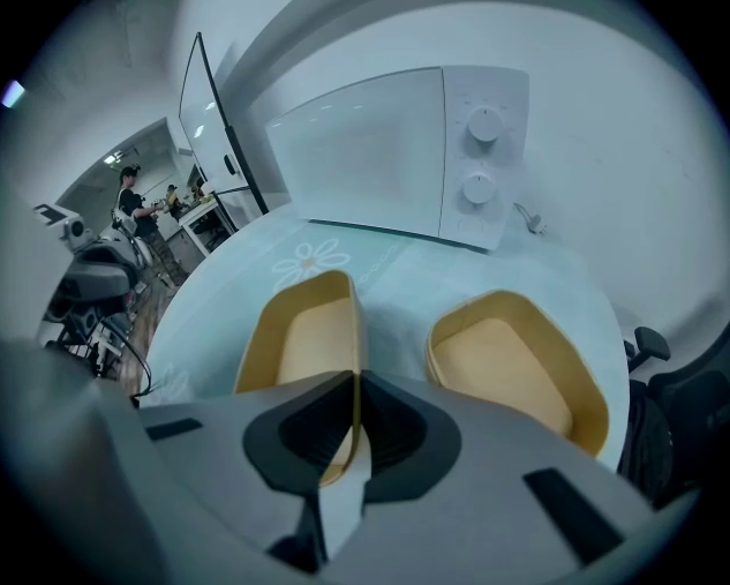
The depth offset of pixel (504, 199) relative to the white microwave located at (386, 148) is -1.3in.
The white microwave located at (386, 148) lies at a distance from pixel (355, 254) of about 7.0in.
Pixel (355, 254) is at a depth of 12.1in.
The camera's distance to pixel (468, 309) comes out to 5.7in.
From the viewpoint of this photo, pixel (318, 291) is 7.2in away.
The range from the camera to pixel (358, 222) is 13.5in.
